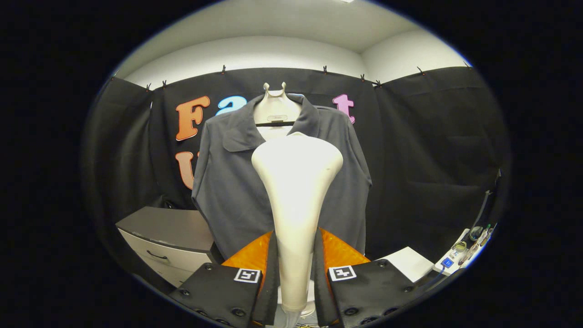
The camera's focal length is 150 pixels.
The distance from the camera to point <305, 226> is 0.125 m.
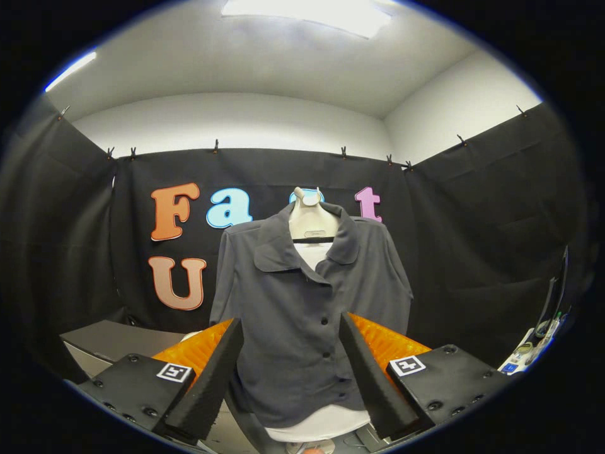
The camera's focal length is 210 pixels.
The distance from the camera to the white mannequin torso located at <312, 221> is 0.545 m.
